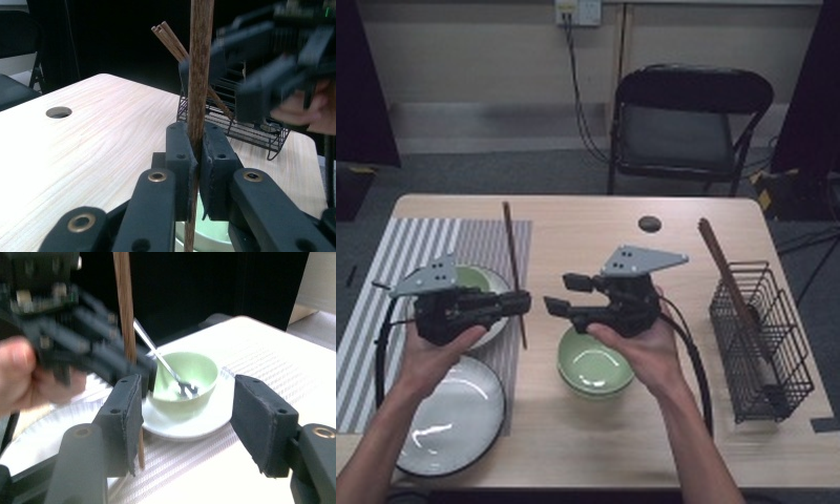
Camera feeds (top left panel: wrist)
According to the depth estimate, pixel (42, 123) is 43.2 cm from the camera.
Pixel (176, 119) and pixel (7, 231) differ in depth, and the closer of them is pixel (7, 231).
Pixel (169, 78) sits 118.1 cm from the camera.
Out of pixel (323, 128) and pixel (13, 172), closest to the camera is pixel (323, 128).
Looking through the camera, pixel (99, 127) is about 44.6 cm away.
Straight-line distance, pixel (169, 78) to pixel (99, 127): 78.9 cm.
